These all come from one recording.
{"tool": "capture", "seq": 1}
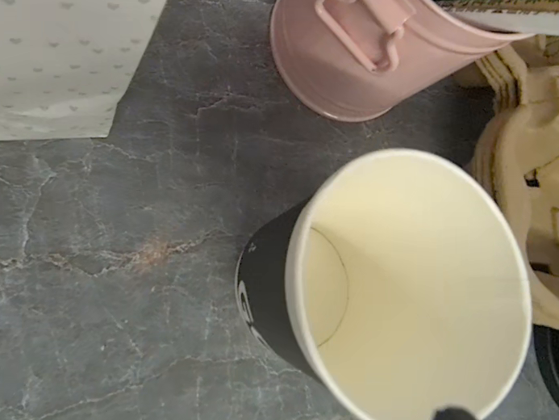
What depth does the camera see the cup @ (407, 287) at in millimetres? about 260 mm
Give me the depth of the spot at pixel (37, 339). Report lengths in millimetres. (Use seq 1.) about 246 mm
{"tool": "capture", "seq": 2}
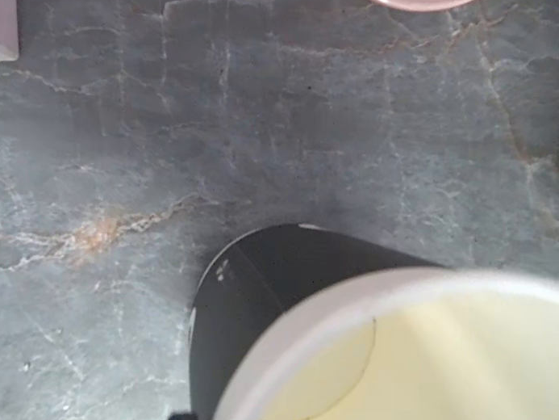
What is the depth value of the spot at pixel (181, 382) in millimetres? about 192 mm
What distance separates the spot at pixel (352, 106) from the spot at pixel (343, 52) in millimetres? about 18 mm
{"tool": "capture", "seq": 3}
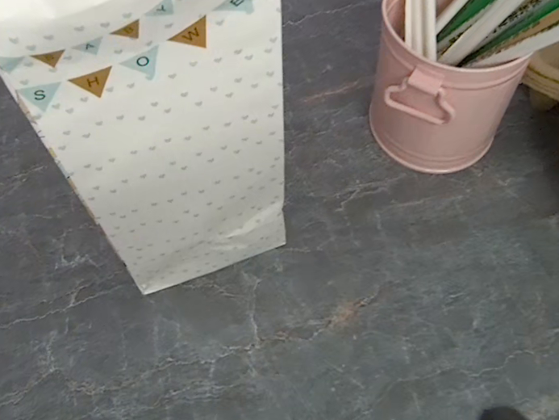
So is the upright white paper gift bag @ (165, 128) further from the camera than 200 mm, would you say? yes
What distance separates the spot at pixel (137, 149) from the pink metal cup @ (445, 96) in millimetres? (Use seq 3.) about 200 mm
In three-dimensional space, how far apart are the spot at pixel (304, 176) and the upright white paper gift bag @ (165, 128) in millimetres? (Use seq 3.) about 198 mm
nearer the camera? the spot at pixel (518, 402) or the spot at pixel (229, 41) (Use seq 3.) the spot at pixel (229, 41)
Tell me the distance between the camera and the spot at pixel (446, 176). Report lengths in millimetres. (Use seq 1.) about 212 mm
